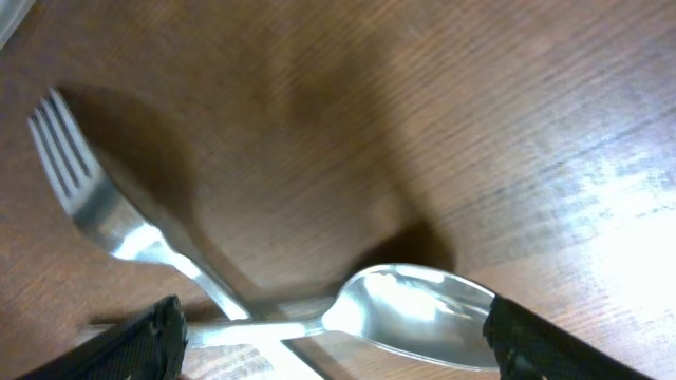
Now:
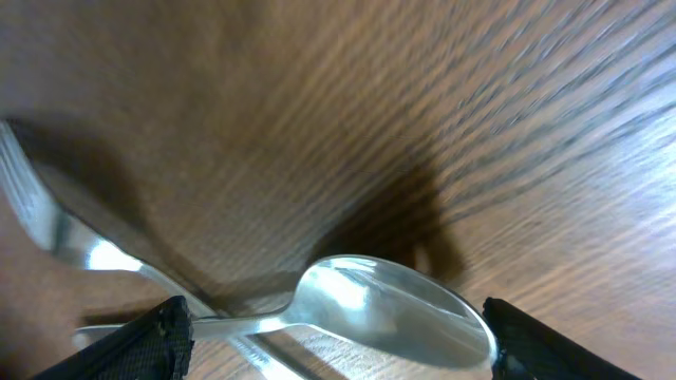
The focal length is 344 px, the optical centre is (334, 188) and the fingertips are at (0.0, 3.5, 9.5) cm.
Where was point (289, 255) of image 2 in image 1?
[335, 264]
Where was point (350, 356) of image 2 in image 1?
[370, 363]
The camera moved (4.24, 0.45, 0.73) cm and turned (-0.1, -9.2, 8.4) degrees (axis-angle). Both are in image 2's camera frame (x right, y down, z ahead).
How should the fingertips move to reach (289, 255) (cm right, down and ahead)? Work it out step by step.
Same point in image 1: (335, 264)
Lens distortion: small
Corrected for the turn = (335, 264) rotated by (0.1, 9.2, -8.4) degrees = (402, 260)
Parallax in x = 402 - 289 = 113 px
Pixels from centre = 402 - 334 = 68 px
Depth = (focal length * move right - pixels from centre * move ahead) / parallax = (344 * 4.24 - 68 * 0.73) / 113 = (1458.56 - 49.64) / 113 = 1408.92 / 113 = 12.5 cm
Right of the camera = (x - centre x) * depth / focal length = (289 - 334) * 12.5 / 344 = -1.6 cm
Down from the camera = (y - centre y) * depth / focal length = (255 - 188) * 12.5 / 344 = 2.4 cm
Offset = (right, down, depth) - fingertips = (-1.6, 2.4, 12.5) - (0.0, 3.5, 9.5) = (-1.6, -1.1, 3.0) cm
Between the fingers? no
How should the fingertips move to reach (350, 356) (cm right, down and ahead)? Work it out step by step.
Same point in image 1: (370, 363)
Lens distortion: small
Corrected for the turn = (370, 363) rotated by (0.1, 9.2, -8.4) degrees = (454, 357)
Parallax in x = 454 - 350 = 104 px
Pixels from centre = 454 - 334 = 120 px
Depth = (focal length * move right - pixels from centre * move ahead) / parallax = (344 * 4.24 - 120 * 0.73) / 104 = (1458.56 - 87.6) / 104 = 1370.96 / 104 = 13.2 cm
Right of the camera = (x - centre x) * depth / focal length = (350 - 334) * 13.2 / 344 = 0.6 cm
Down from the camera = (y - centre y) * depth / focal length = (356 - 188) * 13.2 / 344 = 6.4 cm
Offset = (right, down, depth) - fingertips = (0.6, 6.4, 13.2) - (0.0, 3.5, 9.5) = (0.6, 2.9, 3.7) cm
Between the fingers? no
